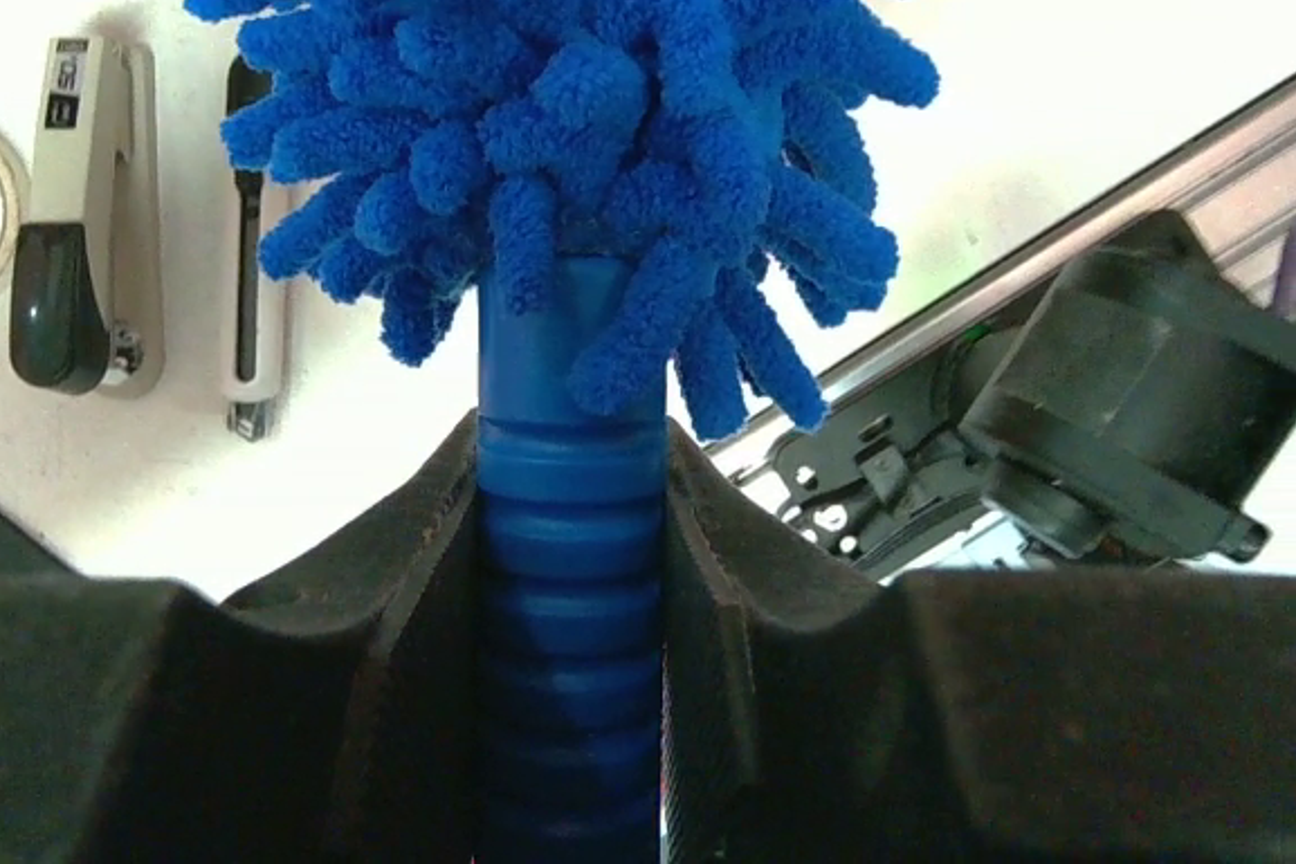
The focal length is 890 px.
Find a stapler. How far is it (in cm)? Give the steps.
Location: (88, 313)
Endpoints: (86, 37), (86, 393)
Span in pixels = 393 − 37 = 356 px
Physical span ≈ 14.5 cm
Distance from the camera = focal length × physical span ÷ span in pixels = 890 × 14.5 ÷ 356 = 36.2 cm
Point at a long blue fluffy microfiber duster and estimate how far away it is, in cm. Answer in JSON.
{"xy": [567, 34], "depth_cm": 9.8}
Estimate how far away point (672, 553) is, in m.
0.10
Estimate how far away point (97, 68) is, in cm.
35.4
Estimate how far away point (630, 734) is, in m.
0.11
